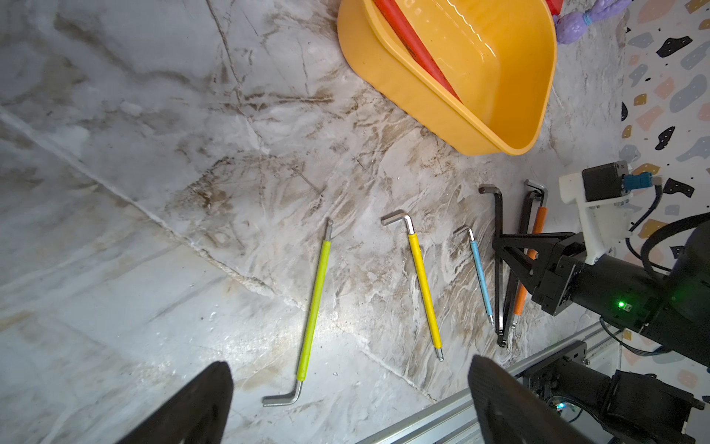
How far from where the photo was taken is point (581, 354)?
0.474 meters

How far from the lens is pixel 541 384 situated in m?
0.413

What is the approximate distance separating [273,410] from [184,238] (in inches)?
6.25

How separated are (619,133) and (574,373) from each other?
0.464 m

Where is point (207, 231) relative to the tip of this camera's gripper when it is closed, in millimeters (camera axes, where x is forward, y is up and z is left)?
(97, 50, 111)

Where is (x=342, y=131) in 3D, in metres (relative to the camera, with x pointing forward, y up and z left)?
(0.239, 0.089, 0.008)

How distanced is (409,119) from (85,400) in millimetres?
342

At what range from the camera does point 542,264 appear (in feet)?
0.940

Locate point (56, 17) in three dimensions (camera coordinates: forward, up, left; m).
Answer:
(0.150, 0.121, 0.176)

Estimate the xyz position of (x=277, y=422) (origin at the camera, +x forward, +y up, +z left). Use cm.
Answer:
(22.5, -16.1, 6.6)

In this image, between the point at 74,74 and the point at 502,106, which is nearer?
the point at 74,74

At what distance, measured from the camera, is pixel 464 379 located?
340 mm

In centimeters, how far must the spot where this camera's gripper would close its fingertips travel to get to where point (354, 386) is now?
19.4

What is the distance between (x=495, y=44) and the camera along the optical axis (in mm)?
296

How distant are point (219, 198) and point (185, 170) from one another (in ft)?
0.095

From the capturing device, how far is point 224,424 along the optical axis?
9.0 centimetres

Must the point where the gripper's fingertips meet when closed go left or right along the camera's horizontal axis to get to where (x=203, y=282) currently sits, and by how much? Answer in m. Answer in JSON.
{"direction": "left", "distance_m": 0.114}

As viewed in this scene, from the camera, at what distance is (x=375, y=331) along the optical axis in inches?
10.57

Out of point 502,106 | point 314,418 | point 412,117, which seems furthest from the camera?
point 502,106

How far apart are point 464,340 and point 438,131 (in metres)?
0.254

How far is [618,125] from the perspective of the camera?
515mm

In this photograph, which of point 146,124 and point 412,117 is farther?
point 412,117

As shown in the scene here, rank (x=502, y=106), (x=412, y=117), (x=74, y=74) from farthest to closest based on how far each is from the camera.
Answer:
(x=502, y=106), (x=412, y=117), (x=74, y=74)

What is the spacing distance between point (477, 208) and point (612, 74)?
0.456 m

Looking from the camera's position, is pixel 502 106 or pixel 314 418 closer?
pixel 314 418

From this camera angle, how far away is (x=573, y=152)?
0.441 metres

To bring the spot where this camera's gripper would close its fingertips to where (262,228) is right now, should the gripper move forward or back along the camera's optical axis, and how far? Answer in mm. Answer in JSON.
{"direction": "forward", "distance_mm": 115}
